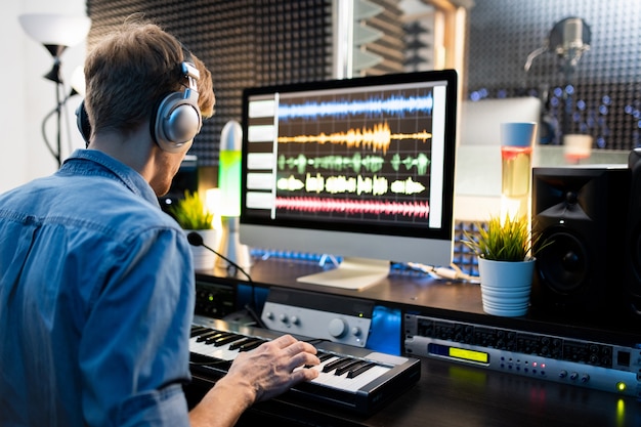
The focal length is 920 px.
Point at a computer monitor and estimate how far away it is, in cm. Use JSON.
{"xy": [352, 172], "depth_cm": 251.6}
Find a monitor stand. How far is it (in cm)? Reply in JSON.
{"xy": [350, 273], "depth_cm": 258.4}
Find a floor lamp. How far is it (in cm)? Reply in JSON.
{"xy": [55, 46], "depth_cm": 342.4}
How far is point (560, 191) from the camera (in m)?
2.203
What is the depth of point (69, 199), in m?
1.779
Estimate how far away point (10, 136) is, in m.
4.319
